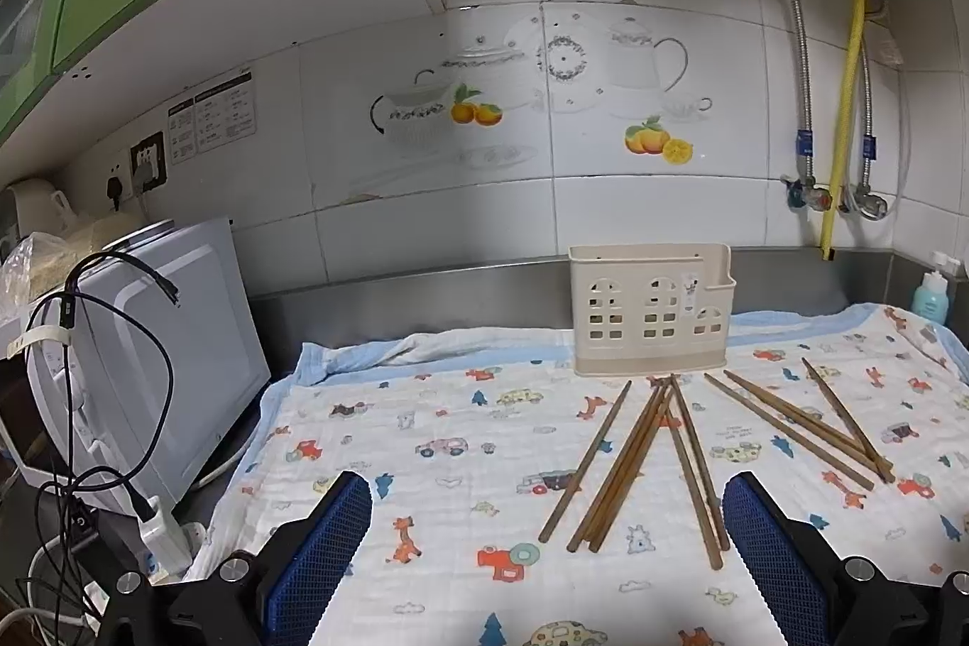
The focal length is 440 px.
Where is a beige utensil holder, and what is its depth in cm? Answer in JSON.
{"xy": [650, 308], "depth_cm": 47.8}
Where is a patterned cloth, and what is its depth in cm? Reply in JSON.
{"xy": [457, 622], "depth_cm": 24.3}
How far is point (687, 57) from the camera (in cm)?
48.2
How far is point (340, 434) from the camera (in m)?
0.435
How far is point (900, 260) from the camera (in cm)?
59.7
